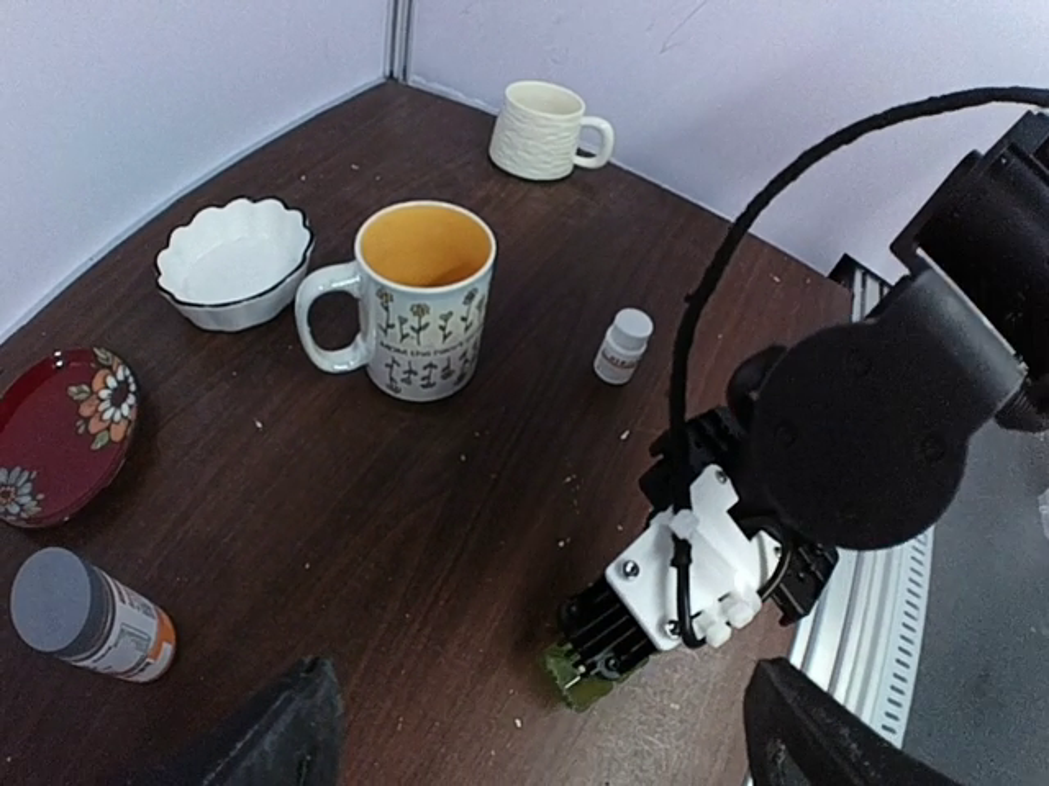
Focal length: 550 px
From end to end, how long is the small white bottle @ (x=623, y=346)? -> 6.7 cm
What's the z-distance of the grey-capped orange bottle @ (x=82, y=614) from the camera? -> 17.7 cm
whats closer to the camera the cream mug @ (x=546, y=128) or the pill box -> the pill box
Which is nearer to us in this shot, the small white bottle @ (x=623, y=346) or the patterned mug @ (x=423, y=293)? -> the patterned mug
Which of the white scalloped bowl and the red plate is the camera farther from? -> the white scalloped bowl
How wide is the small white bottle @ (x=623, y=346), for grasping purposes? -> 3.4 cm
